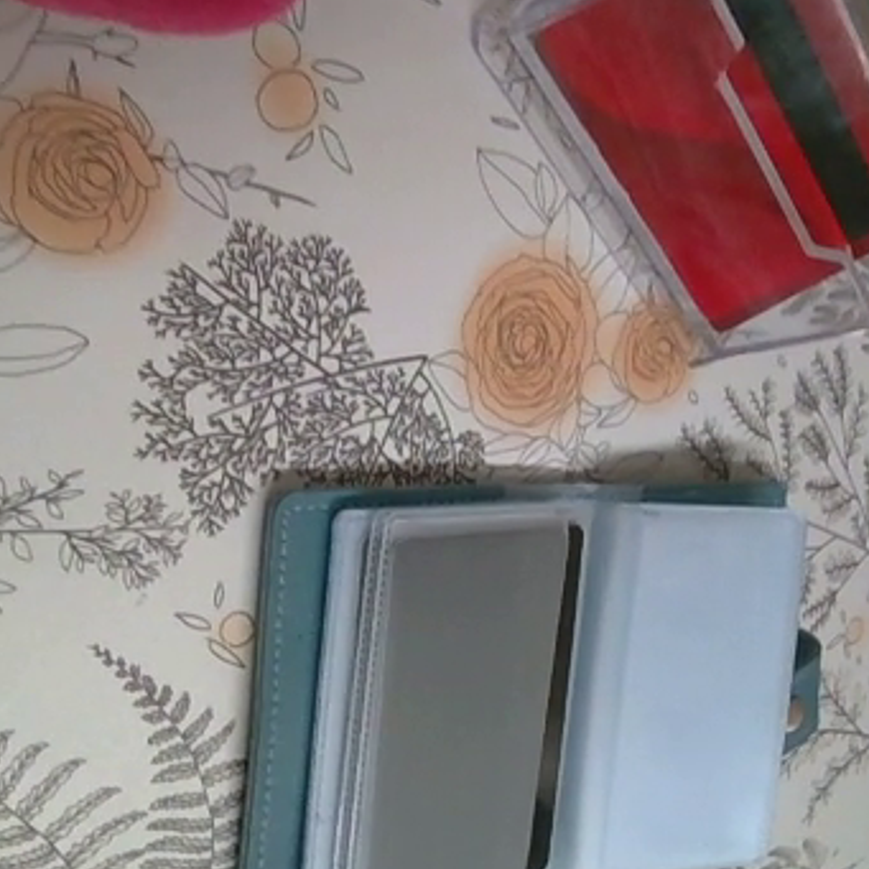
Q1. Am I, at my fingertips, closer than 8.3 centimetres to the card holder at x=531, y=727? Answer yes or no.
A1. no

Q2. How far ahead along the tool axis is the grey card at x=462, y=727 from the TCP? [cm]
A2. 9.7 centimetres

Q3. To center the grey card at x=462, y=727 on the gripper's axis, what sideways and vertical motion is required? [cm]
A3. 0.9 centimetres to the right / 8.7 centimetres down

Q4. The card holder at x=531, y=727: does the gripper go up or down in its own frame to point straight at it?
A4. down

